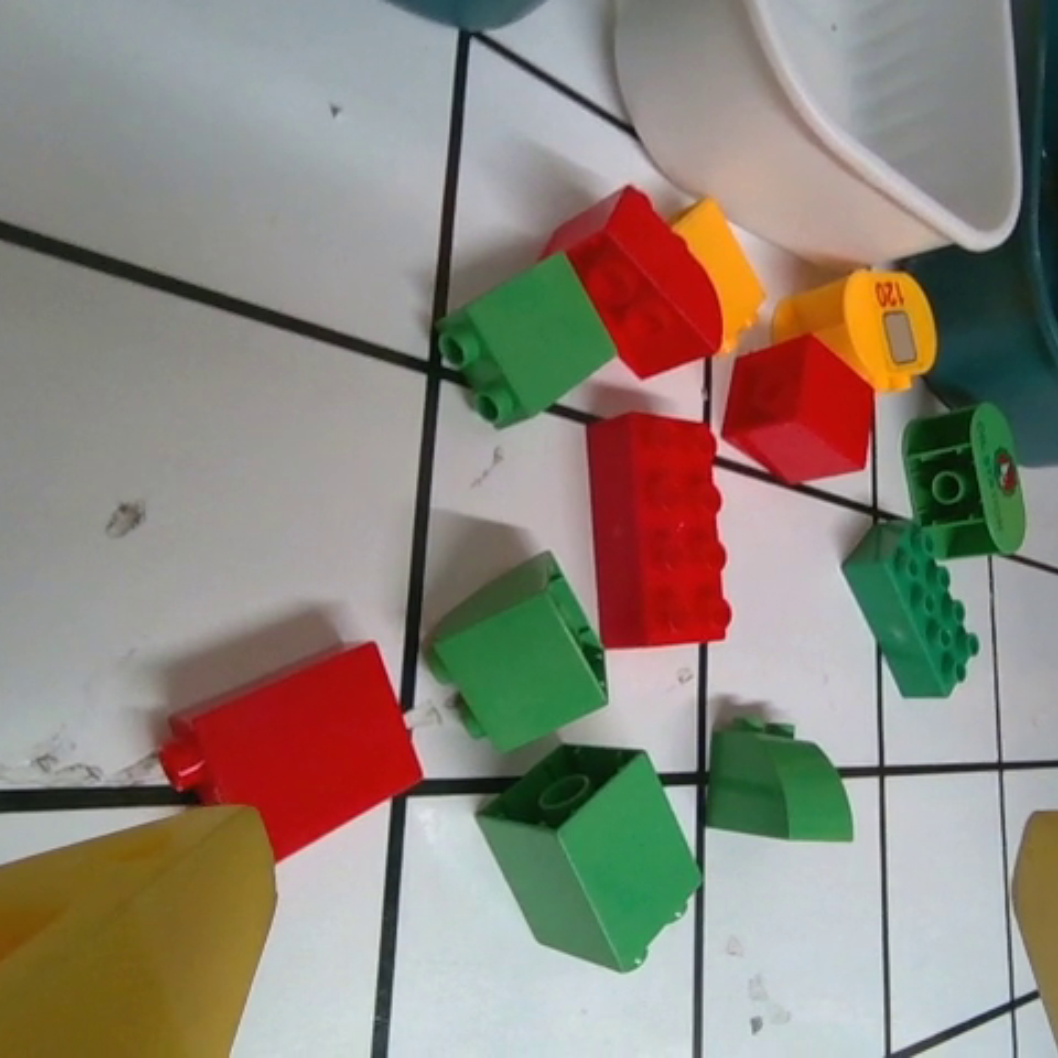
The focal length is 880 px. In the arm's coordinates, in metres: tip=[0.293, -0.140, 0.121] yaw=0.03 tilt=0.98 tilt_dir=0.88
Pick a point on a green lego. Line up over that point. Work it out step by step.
Green lego: pixel (587, 843)
Spot straight below the gripper: (274, 795)
Gap right in the picture ≈ 0.063 m
Gap up in the picture ≈ -0.013 m
Picture right, in the arm's axes = (cos(yaw), sin(yaw)) = (cos(0.03), sin(0.03)) = (1.000, 0.030)
Picture up, in the arm's axes = (-sin(yaw), cos(yaw)) = (-0.030, 1.000)
Move = gap right · picture right + gap up · picture up = 0.063 · (1.000, 0.030) + (-0.013) · (-0.030, 1.000) = (0.063, -0.011) m
Goal = tip + move = (0.293, -0.140) + (0.063, -0.011) = (0.356, -0.151) m
Distance to move = √(0.063² + (-0.011)²) = 0.064 m
Lined up already (within 0.02 m)? 0.064 ≥ 0.02, so no
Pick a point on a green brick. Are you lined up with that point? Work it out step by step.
Green brick: pixel (519, 649)
Spot straight below the gripper: (274, 795)
Gap right in the picture ≈ 0.048 m
Gap up in the picture ≈ 0.030 m
Picture right, in the arm's axes = (cos(yaw), sin(yaw)) = (cos(0.03), sin(0.03)) = (1.000, 0.030)
Picture up, in the arm's axes = (-sin(yaw), cos(yaw)) = (-0.030, 1.000)
Move = gap right · picture right + gap up · picture up = 0.048 · (1.000, 0.030) + 0.030 · (-0.030, 1.000) = (0.047, 0.031) m
Goal = tip + move = (0.293, -0.140) + (0.047, 0.031) = (0.340, -0.109) m
Distance to move = √(0.047² + 0.031²) = 0.056 m
Lined up (within 0.02 m)? 0.056 ≥ 0.02, so no
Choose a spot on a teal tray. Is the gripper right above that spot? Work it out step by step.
Teal tray: pixel (1034, 340)
Spot straight below the gripper: (274, 795)
Gap right in the picture ≈ 0.264 m
Gap up in the picture ≈ 0.160 m
Picture right, in the arm's axes = (cos(yaw), sin(yaw)) = (cos(0.03), sin(0.03)) = (1.000, 0.030)
Picture up, in the arm's axes = (-sin(yaw), cos(yaw)) = (-0.030, 1.000)
Move = gap right · picture right + gap up · picture up = 0.264 · (1.000, 0.030) + 0.160 · (-0.030, 1.000) = (0.259, 0.168) m
Goal = tip + move = (0.293, -0.140) + (0.259, 0.168) = (0.552, 0.028) m
Distance to move = √(0.259² + 0.168²) = 0.309 m
Lined up (within 0.02 m)? 0.309 ≥ 0.02, so no
